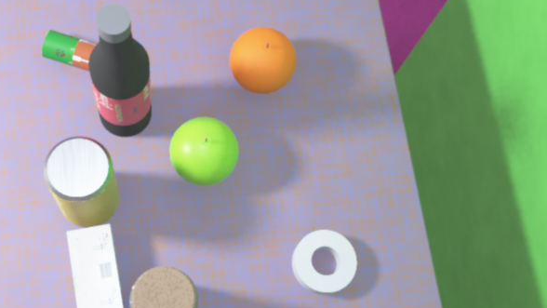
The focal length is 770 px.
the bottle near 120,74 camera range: 28.5 inches.
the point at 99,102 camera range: 31.5 inches.
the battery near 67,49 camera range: 33.9 inches.
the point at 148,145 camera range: 34.4 inches.
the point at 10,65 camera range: 34.7 inches.
